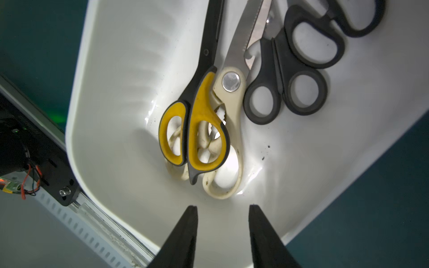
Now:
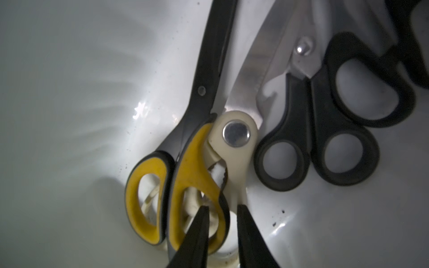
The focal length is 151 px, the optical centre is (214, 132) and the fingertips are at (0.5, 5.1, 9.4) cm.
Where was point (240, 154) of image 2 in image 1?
[234, 97]
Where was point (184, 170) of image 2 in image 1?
[197, 105]
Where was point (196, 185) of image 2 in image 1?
[205, 117]
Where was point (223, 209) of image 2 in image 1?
[224, 132]
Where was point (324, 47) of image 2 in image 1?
[283, 17]
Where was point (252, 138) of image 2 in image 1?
[241, 84]
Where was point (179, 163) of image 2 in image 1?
[191, 100]
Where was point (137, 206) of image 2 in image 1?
[166, 140]
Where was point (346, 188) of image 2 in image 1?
[308, 116]
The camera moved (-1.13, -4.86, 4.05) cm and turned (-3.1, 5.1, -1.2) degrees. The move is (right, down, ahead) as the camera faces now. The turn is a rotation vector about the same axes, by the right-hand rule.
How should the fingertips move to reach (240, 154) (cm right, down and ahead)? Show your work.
Match in image 1: (234, 97)
Lens distortion: small
Corrected for the turn = (234, 97) rotated by (3.1, -5.1, 1.2) degrees = (221, 89)
Parallax in y = 89 - 154 = -65 px
Pixels from centre = 89 - 132 = -43 px
Depth = (focal length * move down - pixels from centre * move ahead) / parallax = (151 * (-4.86) - (-43) * 4.05) / (-65) = (-733.86 - (-174.15)) / (-65) = -559.71 / (-65) = 8.6 cm
Right of the camera = (x - centre x) * depth / focal length = (240 - 214) * 8.6 / 151 = 1.5 cm
Down from the camera = (y - centre y) * depth / focal length = (154 - 132) * 8.6 / 151 = 1.3 cm
Offset = (right, down, depth) - fingertips = (1.5, 1.3, 8.6) - (0.5, 5.1, 9.4) = (1.0, -3.8, -0.8) cm
If I closed now, would that point be between the fingertips? no
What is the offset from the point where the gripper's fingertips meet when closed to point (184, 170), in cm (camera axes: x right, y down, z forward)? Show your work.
Match in image 1: (197, 105)
Lens distortion: small, but non-square pixels can throw off triangulation
Depth by eye ~ 8.0 cm
Right of the camera = (x - centre x) * depth / focal length = (184 - 214) * 8.0 / 151 = -1.6 cm
Down from the camera = (y - centre y) * depth / focal length = (170 - 132) * 8.0 / 151 = 2.0 cm
Offset = (right, down, depth) - fingertips = (-1.6, 2.0, 8.0) - (0.5, 5.1, 9.4) = (-2.1, -3.1, -1.4) cm
If I closed now, would that point be between the fingertips? no
